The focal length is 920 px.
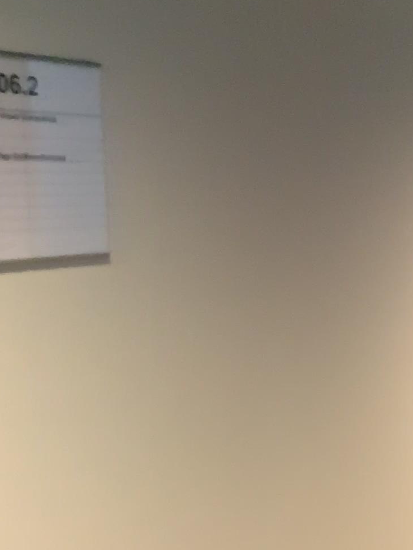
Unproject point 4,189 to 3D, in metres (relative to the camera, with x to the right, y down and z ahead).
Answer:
(-0.21, -0.09, 0.96)

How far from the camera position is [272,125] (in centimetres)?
129

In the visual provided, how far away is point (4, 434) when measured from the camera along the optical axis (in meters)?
0.98

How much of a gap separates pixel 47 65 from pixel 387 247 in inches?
29.1

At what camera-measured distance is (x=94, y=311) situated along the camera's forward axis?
1.07 metres

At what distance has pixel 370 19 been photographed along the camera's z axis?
57.1 inches

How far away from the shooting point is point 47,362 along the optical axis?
102 cm

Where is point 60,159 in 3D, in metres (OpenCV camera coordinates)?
(-0.16, -0.13, 1.01)

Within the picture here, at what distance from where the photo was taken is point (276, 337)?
1.32 metres

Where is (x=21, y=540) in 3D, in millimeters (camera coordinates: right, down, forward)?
(-205, 295, 1000)

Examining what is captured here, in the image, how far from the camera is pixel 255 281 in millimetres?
1279

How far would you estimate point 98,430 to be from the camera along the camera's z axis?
1079 millimetres

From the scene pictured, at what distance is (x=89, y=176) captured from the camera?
104cm

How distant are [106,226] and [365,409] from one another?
0.65 metres
